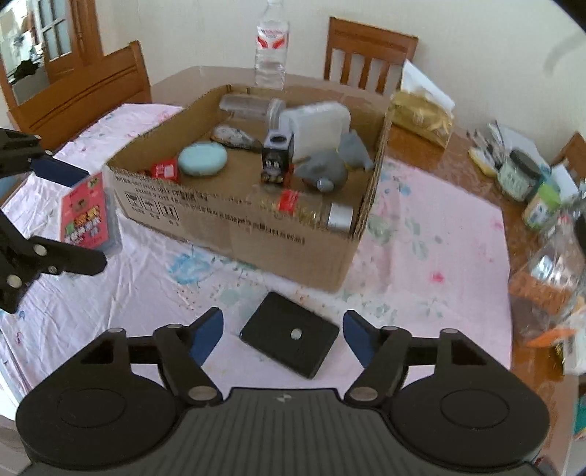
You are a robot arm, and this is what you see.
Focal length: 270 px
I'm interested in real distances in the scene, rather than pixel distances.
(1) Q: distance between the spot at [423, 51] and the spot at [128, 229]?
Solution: 1262 mm
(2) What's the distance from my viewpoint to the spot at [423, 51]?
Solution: 818 mm
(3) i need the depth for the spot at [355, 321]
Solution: 115 mm
